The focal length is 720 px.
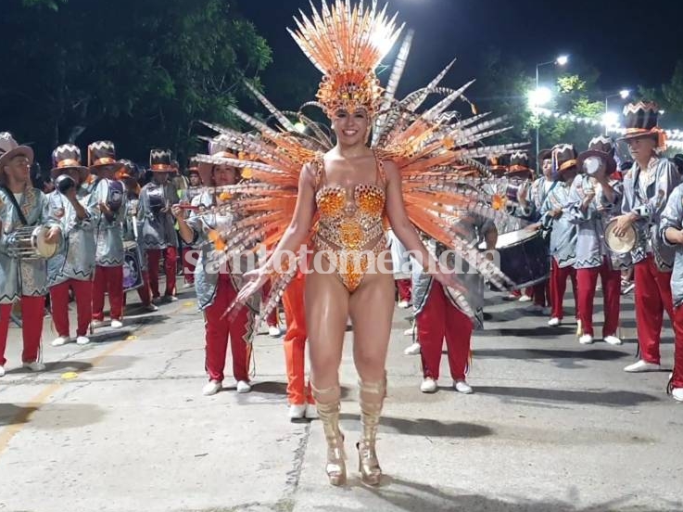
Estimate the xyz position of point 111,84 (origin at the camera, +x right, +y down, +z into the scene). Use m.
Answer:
(-5.10, -3.80, 15.97)

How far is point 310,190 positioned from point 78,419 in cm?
265

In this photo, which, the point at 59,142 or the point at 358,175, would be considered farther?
the point at 59,142

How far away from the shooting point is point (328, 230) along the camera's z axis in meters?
3.90

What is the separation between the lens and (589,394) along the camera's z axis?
5643 millimetres

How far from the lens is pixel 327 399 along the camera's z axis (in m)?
3.88

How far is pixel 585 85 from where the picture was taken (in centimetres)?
4802

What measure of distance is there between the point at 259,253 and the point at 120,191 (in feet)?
17.6

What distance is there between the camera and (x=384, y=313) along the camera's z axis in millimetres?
3831

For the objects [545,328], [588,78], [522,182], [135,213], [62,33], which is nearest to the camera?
[522,182]

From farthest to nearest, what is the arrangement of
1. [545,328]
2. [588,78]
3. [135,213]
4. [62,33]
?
[588,78], [62,33], [135,213], [545,328]

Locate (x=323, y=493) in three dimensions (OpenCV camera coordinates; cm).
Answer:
(-9, 124, 374)

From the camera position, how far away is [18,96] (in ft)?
53.9

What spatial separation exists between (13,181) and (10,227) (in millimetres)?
430

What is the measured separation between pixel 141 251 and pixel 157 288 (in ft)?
3.56

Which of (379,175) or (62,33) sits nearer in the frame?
(379,175)

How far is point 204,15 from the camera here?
1815cm

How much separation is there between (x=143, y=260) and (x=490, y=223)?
633cm

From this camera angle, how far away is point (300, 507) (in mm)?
3583

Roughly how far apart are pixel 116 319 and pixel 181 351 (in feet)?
7.10

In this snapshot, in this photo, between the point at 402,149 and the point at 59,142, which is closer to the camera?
the point at 402,149

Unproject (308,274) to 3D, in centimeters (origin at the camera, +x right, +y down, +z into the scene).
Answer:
(-18, 10, 392)

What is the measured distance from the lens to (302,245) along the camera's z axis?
3.99 metres
